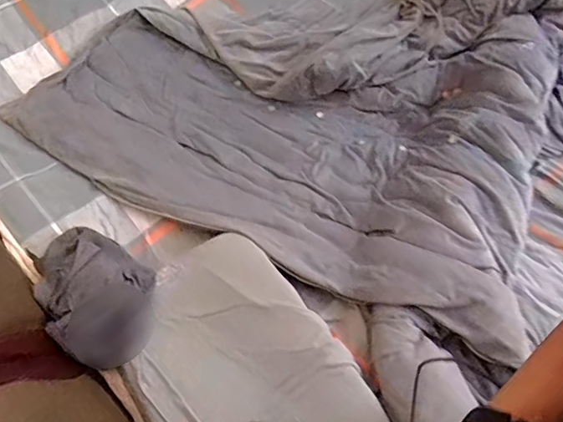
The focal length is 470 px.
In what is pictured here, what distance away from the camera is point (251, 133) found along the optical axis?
3.955ft

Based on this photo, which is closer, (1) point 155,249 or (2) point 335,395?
(2) point 335,395

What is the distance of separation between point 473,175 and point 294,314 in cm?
49.3

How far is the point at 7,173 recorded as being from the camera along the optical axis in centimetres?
113.9

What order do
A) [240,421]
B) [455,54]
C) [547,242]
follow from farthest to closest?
[455,54], [547,242], [240,421]

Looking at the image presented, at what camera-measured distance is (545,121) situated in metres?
1.114

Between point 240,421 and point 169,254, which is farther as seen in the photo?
point 169,254

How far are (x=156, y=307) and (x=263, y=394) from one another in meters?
0.269

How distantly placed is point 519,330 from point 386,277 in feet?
0.854

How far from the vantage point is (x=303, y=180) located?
1.146m

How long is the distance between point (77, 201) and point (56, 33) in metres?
0.586

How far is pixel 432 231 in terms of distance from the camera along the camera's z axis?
97.8cm

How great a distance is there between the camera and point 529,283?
1.021m

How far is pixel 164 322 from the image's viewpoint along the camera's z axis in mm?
923

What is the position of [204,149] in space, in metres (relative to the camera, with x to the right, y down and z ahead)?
(-0.195, -0.159, 1.184)

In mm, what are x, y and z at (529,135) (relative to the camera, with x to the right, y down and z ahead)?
(581, -177, 1076)

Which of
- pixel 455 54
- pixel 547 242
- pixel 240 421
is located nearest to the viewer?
pixel 240 421

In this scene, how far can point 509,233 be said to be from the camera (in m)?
0.991

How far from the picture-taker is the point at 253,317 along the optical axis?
922mm

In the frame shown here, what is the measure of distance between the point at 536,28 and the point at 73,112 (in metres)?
1.263

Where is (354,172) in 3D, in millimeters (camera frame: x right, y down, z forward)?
(180, -97, 1151)

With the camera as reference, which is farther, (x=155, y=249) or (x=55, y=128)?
(x=55, y=128)

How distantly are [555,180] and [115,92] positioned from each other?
1.172m
